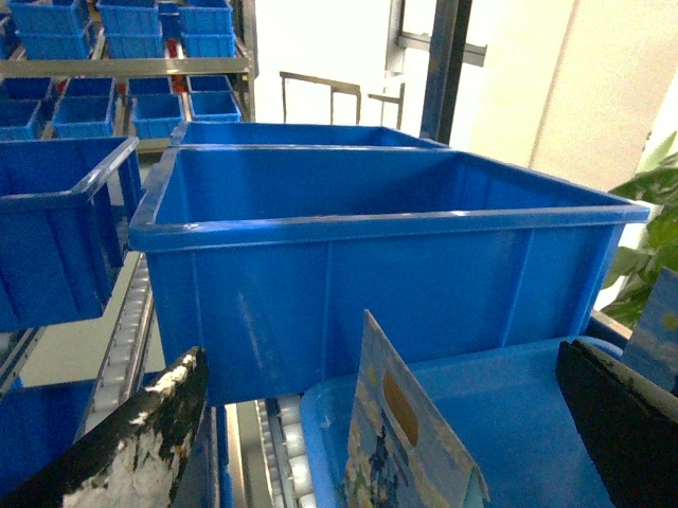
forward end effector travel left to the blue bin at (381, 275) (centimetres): 22.6
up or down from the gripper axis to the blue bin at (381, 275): down
